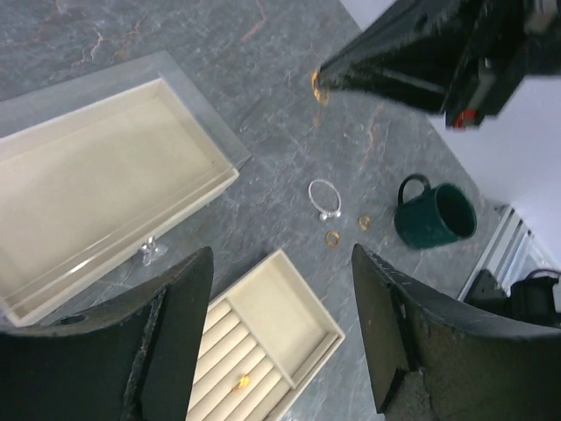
> Were the dark green mug moved across to the gripper's other side, would it appear left of the gripper in the image?
yes
> Suppose the gripper grabbed at its current spot and missed the dark green mug; from the camera's view, was the miss to the right or left of the dark green mug?
left
> Imagine arms parked at each side of the frame. Which arm, right or left, would need to stretch more to reach the beige tray at (102, 177)?
right
